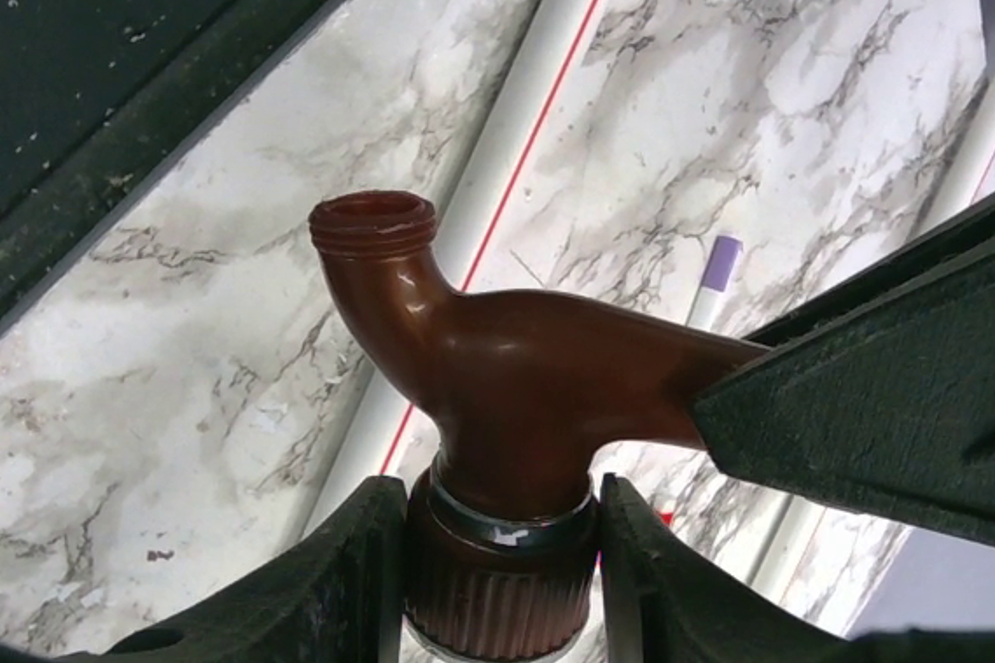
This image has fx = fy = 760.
Which wording, closer to or farther from, turns 'the copper-brown faucet located at (546,373) is ___ the lens than the white pipe located at (567,14)' into a correct statement? closer to
Would it be accurate to say the copper-brown faucet located at (546,373) is farther from the camera than the white pipe located at (567,14)? no
